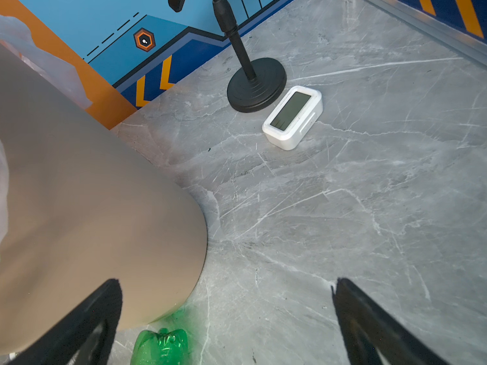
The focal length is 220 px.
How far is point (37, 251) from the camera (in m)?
0.133
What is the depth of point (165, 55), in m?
0.520
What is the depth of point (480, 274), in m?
0.188
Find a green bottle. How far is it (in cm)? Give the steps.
Position in the image: (162, 348)
Edges: (134, 346), (187, 346)
Span in the image = 187 - 134 = 53 px
Real span ≈ 5.9 cm
Distance = focal length * real span / span in the image = 220 * 5.9 / 53 = 24.5 cm
